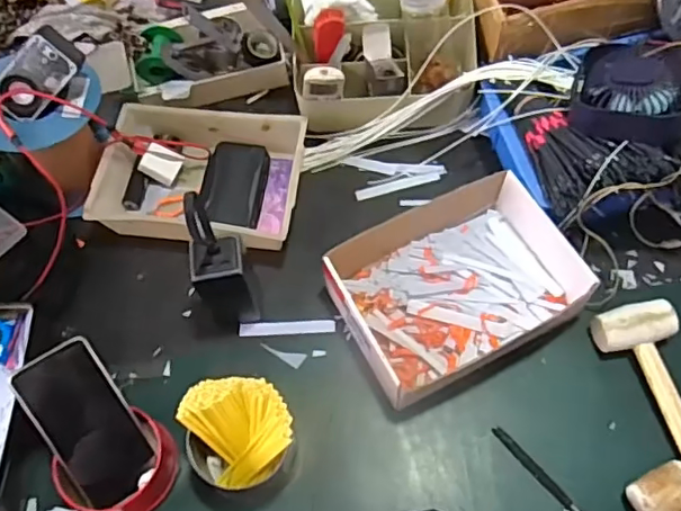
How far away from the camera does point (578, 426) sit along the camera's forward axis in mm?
666

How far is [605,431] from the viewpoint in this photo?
0.66m

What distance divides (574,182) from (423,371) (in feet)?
0.87

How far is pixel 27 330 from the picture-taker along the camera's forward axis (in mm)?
690

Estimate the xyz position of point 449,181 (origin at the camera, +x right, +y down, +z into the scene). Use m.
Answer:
(0.144, -0.097, 0.825)

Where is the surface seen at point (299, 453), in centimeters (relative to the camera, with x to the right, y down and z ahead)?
(-4.2, 20.7, 65.7)

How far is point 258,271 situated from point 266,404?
0.20 meters

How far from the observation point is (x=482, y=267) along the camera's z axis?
719 millimetres

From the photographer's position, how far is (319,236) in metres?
0.80

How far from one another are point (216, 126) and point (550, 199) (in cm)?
42.9

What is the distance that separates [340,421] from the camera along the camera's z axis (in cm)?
67.6

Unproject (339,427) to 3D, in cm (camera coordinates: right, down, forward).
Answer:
(-0.1, 18.4, 67.3)

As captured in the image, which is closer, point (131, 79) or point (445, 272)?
point (445, 272)

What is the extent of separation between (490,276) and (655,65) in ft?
0.94

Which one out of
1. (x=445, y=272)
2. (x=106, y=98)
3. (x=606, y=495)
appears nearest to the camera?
(x=606, y=495)

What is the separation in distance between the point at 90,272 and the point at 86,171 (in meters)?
0.12

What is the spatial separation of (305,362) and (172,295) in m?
0.18

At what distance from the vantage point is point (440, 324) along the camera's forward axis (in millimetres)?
695

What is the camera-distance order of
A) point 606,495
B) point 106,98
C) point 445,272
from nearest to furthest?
point 606,495 → point 445,272 → point 106,98

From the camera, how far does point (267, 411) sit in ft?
1.99

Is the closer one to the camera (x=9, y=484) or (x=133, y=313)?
(x=9, y=484)

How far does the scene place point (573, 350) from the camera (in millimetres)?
693
